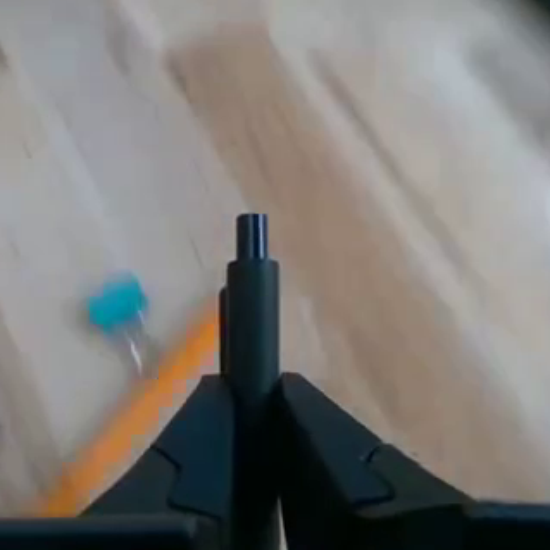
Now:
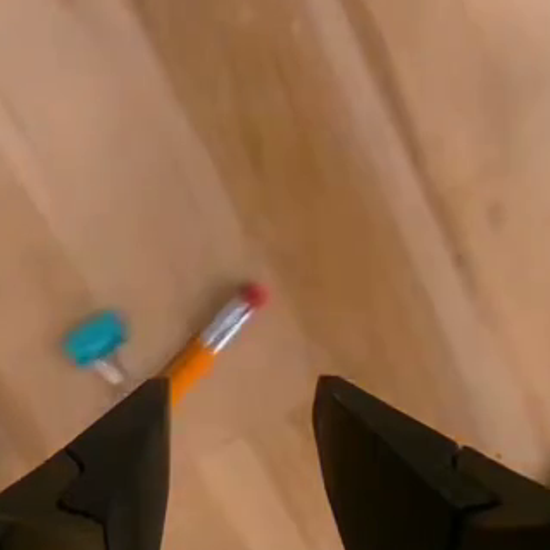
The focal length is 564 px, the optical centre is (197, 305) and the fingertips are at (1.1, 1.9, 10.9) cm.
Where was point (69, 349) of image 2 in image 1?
[87, 318]
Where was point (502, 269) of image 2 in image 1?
[488, 259]
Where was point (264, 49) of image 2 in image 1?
[269, 103]
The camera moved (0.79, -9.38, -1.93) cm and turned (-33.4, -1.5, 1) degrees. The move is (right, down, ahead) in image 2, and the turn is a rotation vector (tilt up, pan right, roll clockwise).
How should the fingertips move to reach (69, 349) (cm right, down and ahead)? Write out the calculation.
In image 1: (87, 318)
Lens distortion: small
With the camera's turn undone = (87, 318) rotated by (33.4, 1.5, -1) degrees = (82, -45)
Shift in y = -45 - 349 = -394 px
Pixels from centre = -45 - 305 = -350 px
Depth = (focal length * move down - pixels from centre * move ahead) / shift = (564 * (-9.38) - (-350) * (-1.93)) / (-394) = (-5290.32 - 675.5) / (-394) = -5965.82 / (-394) = 15.1 cm
Right of the camera = (x - centre x) * depth / focal length = (69 - 197) * 15.1 / 564 = -3.4 cm
Down from the camera = (y - centre y) * depth / focal length = (349 - 305) * 15.1 / 564 = 1.2 cm
From the fingertips = (right, down, depth) - fingertips = (-3.4, 1.2, 15.1) - (1.1, 1.9, 10.9) = (-4.5, -0.7, 4.2) cm
Between the fingers? no
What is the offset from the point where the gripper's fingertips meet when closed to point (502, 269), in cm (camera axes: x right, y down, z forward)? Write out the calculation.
In image 1: (488, 259)
Lens distortion: small
With the camera's turn undone = (488, 259) rotated by (33.4, 1.5, -1) degrees = (586, -149)
Shift in y = -149 - 269 = -418 px
Pixels from centre = -149 - 305 = -454 px
Depth = (focal length * move down - pixels from centre * move ahead) / shift = (564 * (-9.38) - (-454) * (-1.93)) / (-418) = (-5290.32 - 876.22) / (-418) = -6166.54 / (-418) = 14.8 cm
Right of the camera = (x - centre x) * depth / focal length = (502 - 197) * 14.8 / 564 = 8.0 cm
Down from the camera = (y - centre y) * depth / focal length = (269 - 305) * 14.8 / 564 = -0.9 cm
From the fingertips = (right, down, depth) - fingertips = (8.0, -0.9, 14.8) - (1.1, 1.9, 10.9) = (6.9, -2.8, 3.9) cm
Between the fingers? no
